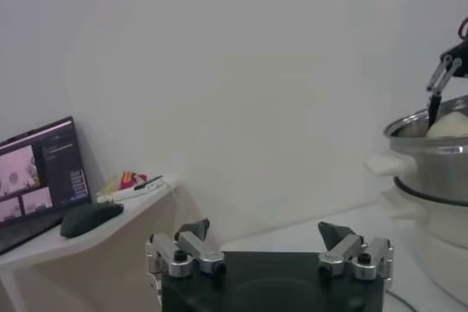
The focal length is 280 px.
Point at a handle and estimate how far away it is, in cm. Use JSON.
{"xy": [389, 164], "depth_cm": 32.9}
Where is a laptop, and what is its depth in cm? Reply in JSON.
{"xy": [35, 186], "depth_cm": 78.6}
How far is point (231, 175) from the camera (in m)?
0.721
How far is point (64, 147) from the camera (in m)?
0.769
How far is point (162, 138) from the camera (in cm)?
73.5
